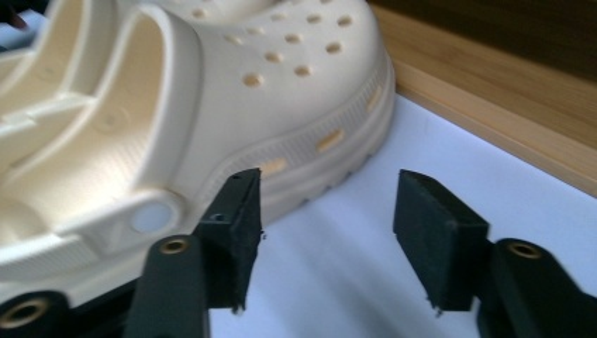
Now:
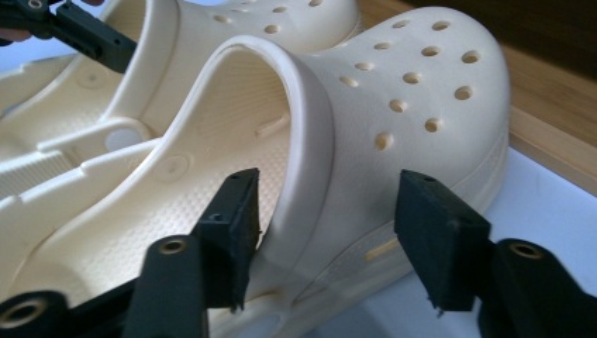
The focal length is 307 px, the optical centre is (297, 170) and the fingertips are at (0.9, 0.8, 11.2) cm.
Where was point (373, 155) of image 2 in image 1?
[242, 90]
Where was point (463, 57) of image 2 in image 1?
[338, 21]
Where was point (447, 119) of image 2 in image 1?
[316, 67]
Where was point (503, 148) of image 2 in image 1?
[382, 94]
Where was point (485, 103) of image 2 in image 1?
[352, 56]
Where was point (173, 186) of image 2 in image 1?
[113, 138]
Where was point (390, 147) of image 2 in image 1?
[260, 86]
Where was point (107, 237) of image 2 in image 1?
[59, 178]
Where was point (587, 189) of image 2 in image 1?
[469, 129]
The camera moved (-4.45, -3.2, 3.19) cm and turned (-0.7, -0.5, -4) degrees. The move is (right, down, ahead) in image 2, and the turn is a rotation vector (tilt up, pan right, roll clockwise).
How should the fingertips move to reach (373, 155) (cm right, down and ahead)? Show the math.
Same point in image 1: (242, 90)
Lens distortion: small
With the camera's turn undone = (242, 90) rotated by (0.7, 0.5, 4) degrees = (250, 83)
Disparity in x = 250 - 373 = -123 px
Pixels from centre = 250 - 297 = -47 px
Depth = (focal length · move right - pixels from centre · move ahead) / disparity = (307 · (-4.45) - (-47) · 3.19) / (-123) = (-1366.15 - (-149.93)) / (-123) = -1216.22 / (-123) = 9.9 cm
Right of the camera = (x - centre x) · depth / focal length = (373 - 297) · 9.9 / 307 = 2.5 cm
Down from the camera = (y - centre y) · depth / focal length = (155 - 170) · 9.9 / 307 = -0.5 cm
Offset = (right, down, depth) - fingertips = (2.5, -0.5, 9.9) - (0.9, 0.8, 11.2) = (1.6, -1.3, -1.3) cm
Between the fingers? maybe
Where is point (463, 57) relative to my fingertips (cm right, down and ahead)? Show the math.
Same point in image 1: (338, 21)
Lens distortion: small
With the camera's turn undone = (338, 21) rotated by (0.7, 0.5, 4) degrees = (351, 19)
Disparity in x = 351 - 463 = -112 px
Pixels from centre = 351 - 297 = 54 px
Depth = (focal length · move right - pixels from centre · move ahead) / disparity = (307 · (-4.45) - 54 · 3.19) / (-112) = (-1366.15 - 172.26) / (-112) = -1538.41 / (-112) = 13.7 cm
Right of the camera = (x - centre x) · depth / focal length = (463 - 297) · 13.7 / 307 = 7.4 cm
Down from the camera = (y - centre y) · depth / focal length = (57 - 170) · 13.7 / 307 = -5.0 cm
Offset = (right, down, depth) - fingertips = (7.4, -5.0, 13.7) - (0.9, 0.8, 11.2) = (6.5, -5.8, 2.5) cm
Between the fingers? no
